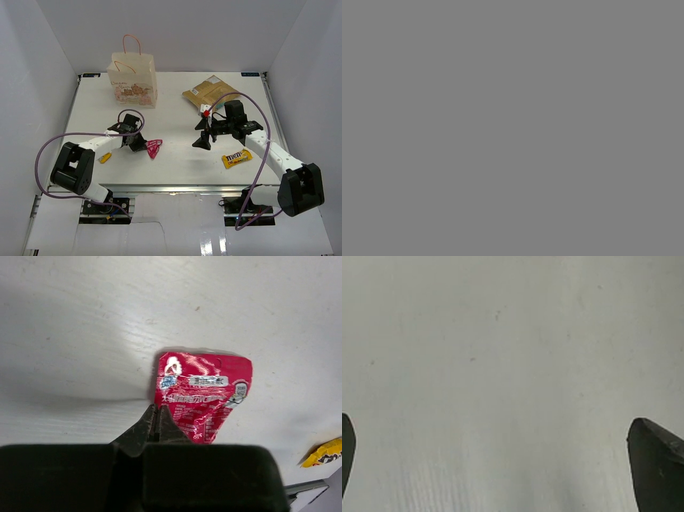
Tell me the distance from the viewpoint to the spot at pixel (617, 505). Give it in centimetres. Round it. Number only.
29
Depth reading at the spot at pixel (600, 409)? Give it in centimetres. Round it. Number only.
30
Quick one: depth of the spot at pixel (618, 275)? Give it in centimetres. Round it. Number only.
32
How far away does the spot at pixel (520, 304) sit from the point where this was shot? Give it in centimetres. Round it. Number only.
32
Checking: how far is the spot at pixel (618, 275) from the spot at pixel (620, 509)? Give it in centimetres. Round it. Number only.
15
